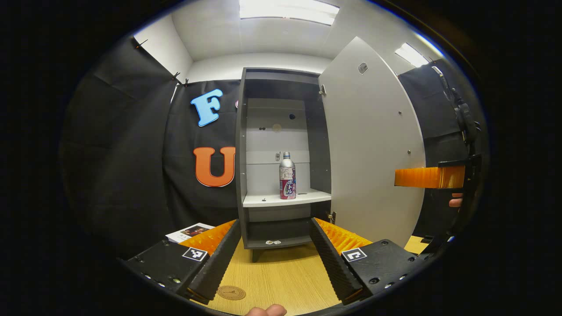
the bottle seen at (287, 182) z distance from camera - 484 millimetres
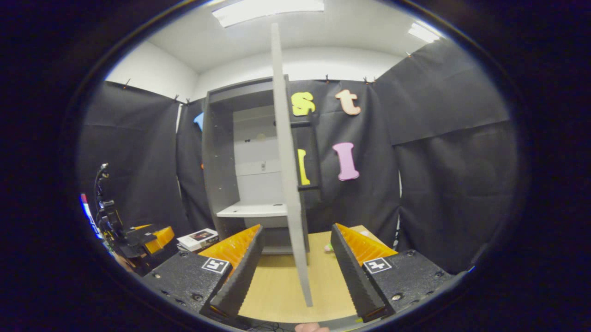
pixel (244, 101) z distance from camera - 635 millimetres
